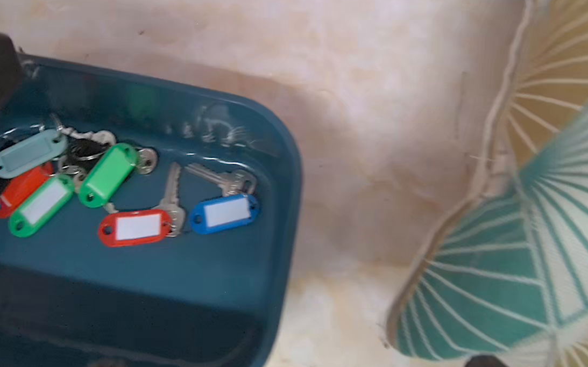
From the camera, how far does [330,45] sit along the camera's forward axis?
321 mm

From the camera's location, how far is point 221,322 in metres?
0.238

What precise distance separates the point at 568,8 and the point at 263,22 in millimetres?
224

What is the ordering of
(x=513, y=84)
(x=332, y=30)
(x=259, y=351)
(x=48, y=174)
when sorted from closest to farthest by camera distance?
(x=259, y=351) → (x=513, y=84) → (x=48, y=174) → (x=332, y=30)

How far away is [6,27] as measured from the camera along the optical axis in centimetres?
30.9

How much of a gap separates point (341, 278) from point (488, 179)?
11.3 centimetres

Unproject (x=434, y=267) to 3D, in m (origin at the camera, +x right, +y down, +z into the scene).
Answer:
(0.069, 0.038, 0.178)

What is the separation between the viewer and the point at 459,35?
1.095 feet

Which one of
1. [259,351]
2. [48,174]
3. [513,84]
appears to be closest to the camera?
[259,351]

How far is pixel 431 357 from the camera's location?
0.167 metres

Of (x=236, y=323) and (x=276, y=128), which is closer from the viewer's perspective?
(x=276, y=128)

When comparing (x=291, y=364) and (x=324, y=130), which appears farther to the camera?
(x=324, y=130)

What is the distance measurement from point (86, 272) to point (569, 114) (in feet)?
0.952

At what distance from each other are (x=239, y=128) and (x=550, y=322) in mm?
186

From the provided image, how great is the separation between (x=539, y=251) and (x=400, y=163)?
14.4cm

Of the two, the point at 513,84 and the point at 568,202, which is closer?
the point at 568,202

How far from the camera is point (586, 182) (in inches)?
5.82

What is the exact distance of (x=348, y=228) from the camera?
0.266 m

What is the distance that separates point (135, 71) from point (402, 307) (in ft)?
0.872

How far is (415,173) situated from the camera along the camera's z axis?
284mm

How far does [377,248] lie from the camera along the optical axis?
26.2 centimetres

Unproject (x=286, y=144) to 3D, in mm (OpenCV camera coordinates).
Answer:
(-4, -21, 211)

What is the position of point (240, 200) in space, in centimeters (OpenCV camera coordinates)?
(-3.9, 1.1, 26.1)
